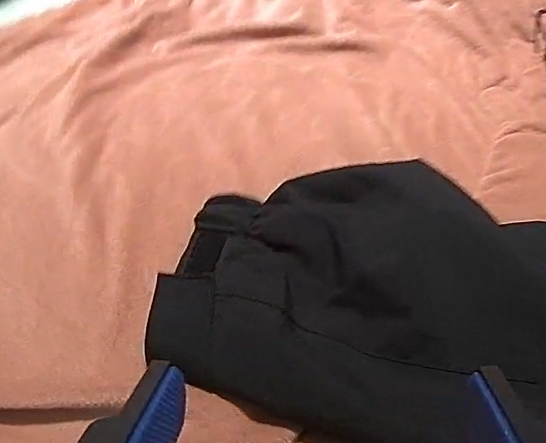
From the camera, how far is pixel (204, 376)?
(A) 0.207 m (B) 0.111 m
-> A
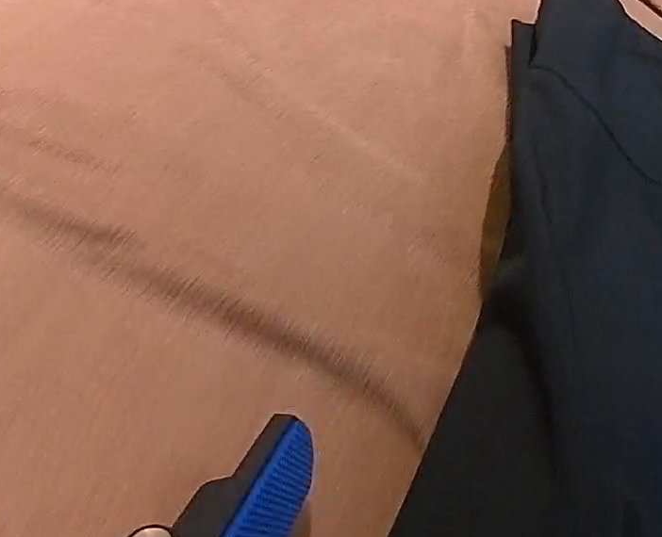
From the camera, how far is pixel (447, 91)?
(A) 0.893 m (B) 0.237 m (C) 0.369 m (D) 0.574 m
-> B
